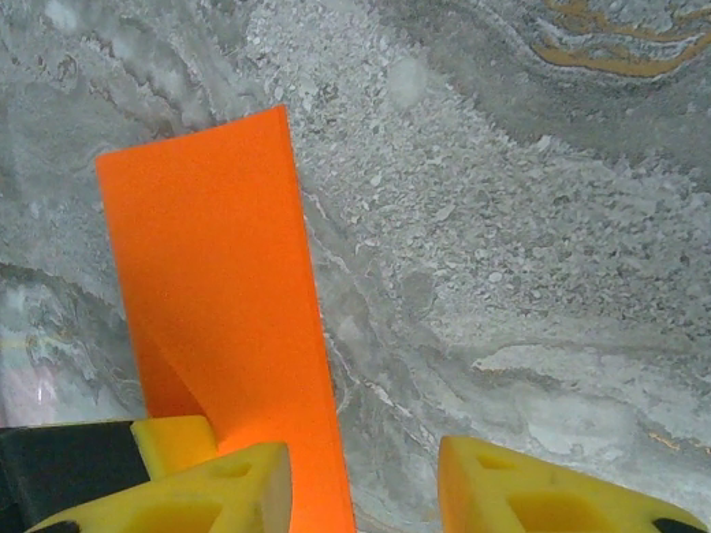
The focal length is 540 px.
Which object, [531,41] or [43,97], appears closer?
[531,41]

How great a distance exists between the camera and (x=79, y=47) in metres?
0.240

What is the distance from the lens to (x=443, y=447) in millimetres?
88

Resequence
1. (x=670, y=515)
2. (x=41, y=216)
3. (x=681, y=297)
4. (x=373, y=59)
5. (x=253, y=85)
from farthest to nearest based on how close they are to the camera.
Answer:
(x=41, y=216), (x=253, y=85), (x=373, y=59), (x=681, y=297), (x=670, y=515)

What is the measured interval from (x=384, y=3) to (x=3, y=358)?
0.397 m

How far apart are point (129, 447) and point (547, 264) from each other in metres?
0.135

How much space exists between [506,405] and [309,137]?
0.306 feet

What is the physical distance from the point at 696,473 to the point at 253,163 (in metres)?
0.146

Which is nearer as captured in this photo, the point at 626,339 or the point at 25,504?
the point at 626,339

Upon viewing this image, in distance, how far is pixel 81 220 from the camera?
0.269 metres

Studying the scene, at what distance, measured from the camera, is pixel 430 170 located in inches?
5.31

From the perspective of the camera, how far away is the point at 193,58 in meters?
0.189

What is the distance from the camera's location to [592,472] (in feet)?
0.397

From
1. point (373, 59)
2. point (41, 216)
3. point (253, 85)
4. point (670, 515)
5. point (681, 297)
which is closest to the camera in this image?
point (670, 515)

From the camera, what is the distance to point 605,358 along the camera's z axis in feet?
0.377

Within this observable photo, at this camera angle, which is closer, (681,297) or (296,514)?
(681,297)

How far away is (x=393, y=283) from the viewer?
0.488 ft

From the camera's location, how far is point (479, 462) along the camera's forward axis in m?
0.080

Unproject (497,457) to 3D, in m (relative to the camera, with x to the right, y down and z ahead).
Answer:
(0.022, 0.029, 0.081)

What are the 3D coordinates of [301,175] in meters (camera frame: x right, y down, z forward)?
(-0.017, -0.028, 0.164)

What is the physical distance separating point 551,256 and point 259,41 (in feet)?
0.364

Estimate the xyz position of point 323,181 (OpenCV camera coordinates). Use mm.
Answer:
(-10, -25, 159)

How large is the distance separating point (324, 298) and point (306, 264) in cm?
1.2
